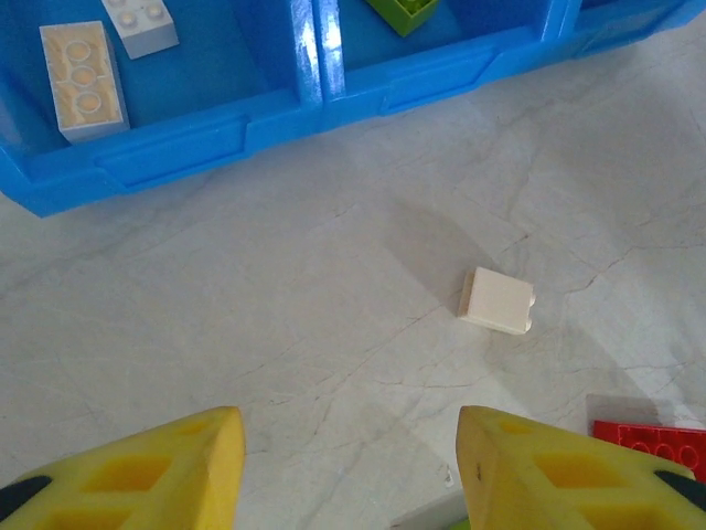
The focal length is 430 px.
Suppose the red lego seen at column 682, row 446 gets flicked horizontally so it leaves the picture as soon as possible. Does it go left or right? Right.
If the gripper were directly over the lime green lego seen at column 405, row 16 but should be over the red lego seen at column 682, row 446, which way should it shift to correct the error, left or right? Right.
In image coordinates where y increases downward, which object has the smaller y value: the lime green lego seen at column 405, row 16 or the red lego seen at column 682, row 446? The lime green lego.
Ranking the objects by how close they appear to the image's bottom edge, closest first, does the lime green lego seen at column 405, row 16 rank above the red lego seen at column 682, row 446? No.
